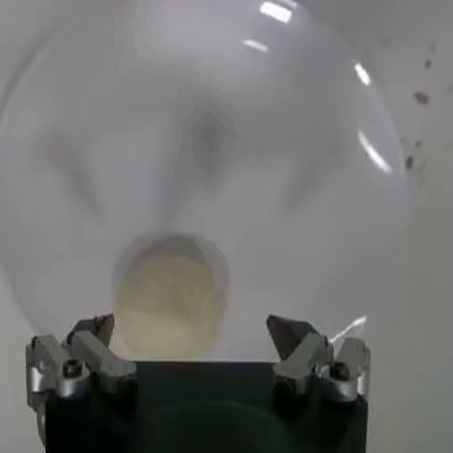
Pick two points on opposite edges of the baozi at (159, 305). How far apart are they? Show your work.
Real size ≈ 8.3 cm
Edges: (117, 291), (216, 325)
Size in the image = sqrt((216 - 117)^2 + (325 - 291)^2) = 105 px
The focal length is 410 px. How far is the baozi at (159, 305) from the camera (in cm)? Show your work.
Distance from the camera = focal length * real size / size in the image = 410 * 8.3 / 105 = 32.4 cm
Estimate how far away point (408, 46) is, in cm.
33.5
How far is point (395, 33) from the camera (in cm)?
33.2
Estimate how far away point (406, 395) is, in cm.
36.2
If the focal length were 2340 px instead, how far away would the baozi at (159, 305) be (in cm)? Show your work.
Distance from the camera = focal length * real size / size in the image = 2340 * 8.3 / 105 = 185.0 cm
